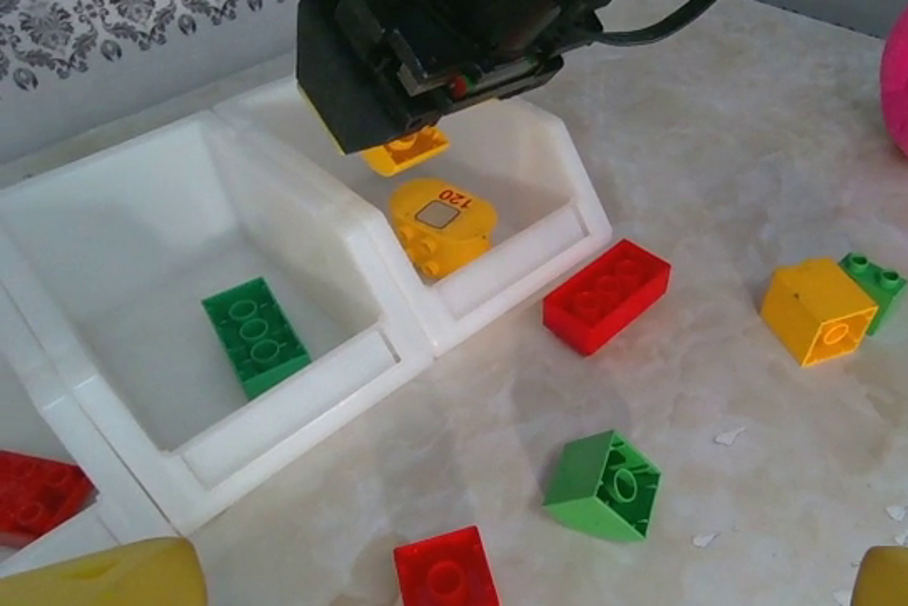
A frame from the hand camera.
If a cloth were dragged sideways across the view toward the left, which would be the final one it met, the orange-yellow cube at (817, 308) or the long red brick at (606, 294)?

the long red brick

In standard image coordinates, is the x value of the tiny green brick at (875, 282) less than half the image width?

no

In a mirror-image copy of the picture, is the long red brick at (606, 294) farther right than the small red brick at (446, 586)?

no

Someone sees this photo directly on a screen. Which half, right or left, should they look at to find the tilted green brick at (605, 483)?

right

If the tilted green brick at (605, 483) tows the tiny green brick at (875, 282) behind it, which way is the pair heading in the image, left or right?

left

